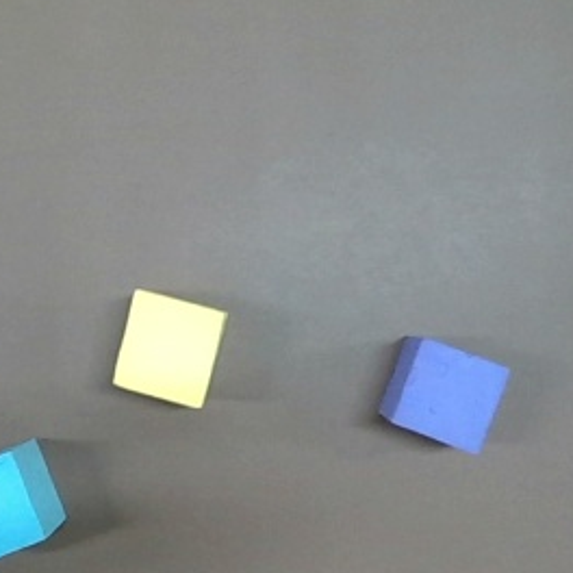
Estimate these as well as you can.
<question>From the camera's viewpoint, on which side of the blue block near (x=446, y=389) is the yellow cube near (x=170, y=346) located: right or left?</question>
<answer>left</answer>
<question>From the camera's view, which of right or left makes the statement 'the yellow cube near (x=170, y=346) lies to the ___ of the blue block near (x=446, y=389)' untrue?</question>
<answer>right</answer>
